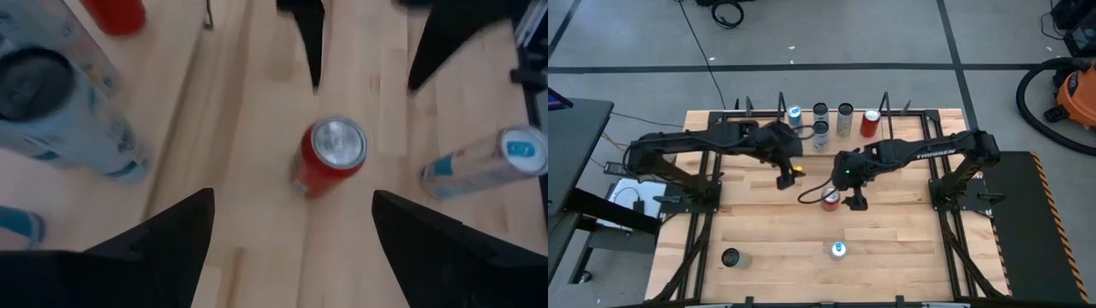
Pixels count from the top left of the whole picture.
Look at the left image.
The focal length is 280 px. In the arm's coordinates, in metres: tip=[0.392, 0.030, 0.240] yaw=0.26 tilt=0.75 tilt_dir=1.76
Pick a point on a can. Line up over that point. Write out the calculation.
Can: at (333, 155)
Where the gripper would land: (271, 251)
Error right in the picture ≈ 0.051 m
Error up in the picture ≈ 0.074 m
Picture right, in the arm's axes = (cos(yaw), sin(yaw)) = (cos(0.26), sin(0.26)) = (0.966, 0.257)
Picture up, in the arm's axes = (-sin(yaw), cos(yaw)) = (-0.257, 0.966)
Move = error right · picture right + error up · picture up = 0.051 · (0.966, 0.257) + 0.074 · (-0.257, 0.966) = (0.030, 0.085) m
New position = tip + move = (0.392, 0.030) + (0.030, 0.085) = (0.422, 0.115) m
Distance to move = √(0.030² + 0.085²) = 0.090 m
Lined up before the move (within 0.02 m)? 0.090 ≥ 0.02, so no
